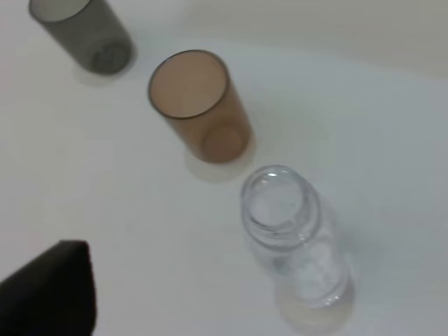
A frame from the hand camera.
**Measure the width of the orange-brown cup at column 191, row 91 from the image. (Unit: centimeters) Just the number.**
5.8

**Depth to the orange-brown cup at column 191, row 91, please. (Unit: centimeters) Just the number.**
44.8

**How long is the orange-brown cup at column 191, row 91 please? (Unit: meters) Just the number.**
0.107

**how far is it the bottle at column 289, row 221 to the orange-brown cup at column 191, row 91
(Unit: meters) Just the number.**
0.179

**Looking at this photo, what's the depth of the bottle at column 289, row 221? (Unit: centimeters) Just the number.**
31.3

